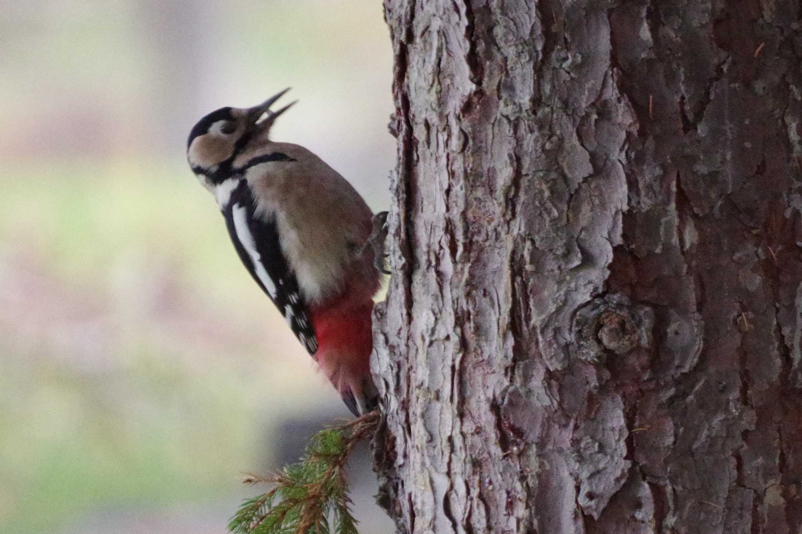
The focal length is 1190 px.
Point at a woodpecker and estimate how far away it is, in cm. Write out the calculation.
Position in the image: (297, 237)
Edges: (225, 107), (374, 405)
Size in pixels = sqrt((374 - 225)**2 + (405 - 107)**2) = 333 px
True size ~ 20.0 cm
Distance = focal length * true size / size in pixels = 1190 * 20.0 / 333 = 71.5 cm
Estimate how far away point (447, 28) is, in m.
0.511
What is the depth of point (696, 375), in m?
0.486
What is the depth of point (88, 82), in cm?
92.9
